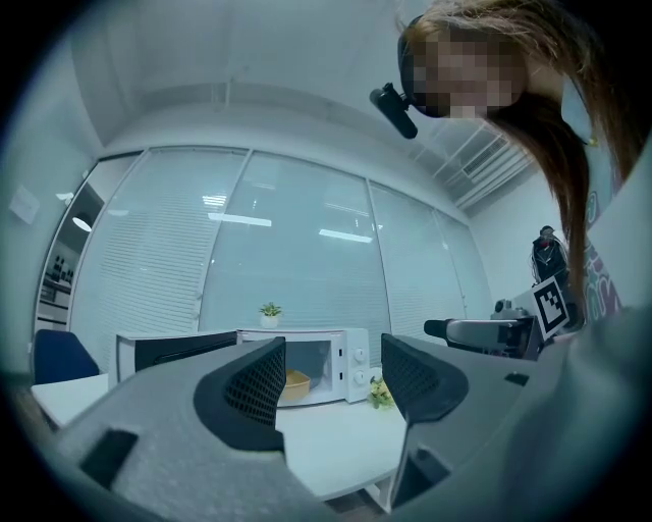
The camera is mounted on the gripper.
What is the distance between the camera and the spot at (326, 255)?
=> approx. 0.92 metres
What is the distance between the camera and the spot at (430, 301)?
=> approx. 1.10 metres
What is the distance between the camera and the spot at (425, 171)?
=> approx. 2.06 metres
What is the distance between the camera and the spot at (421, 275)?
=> approx. 1.15 metres
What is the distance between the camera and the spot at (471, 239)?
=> approx. 1.92 metres
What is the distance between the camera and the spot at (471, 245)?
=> approx. 1.84 metres
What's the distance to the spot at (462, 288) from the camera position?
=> approx. 1.35 metres
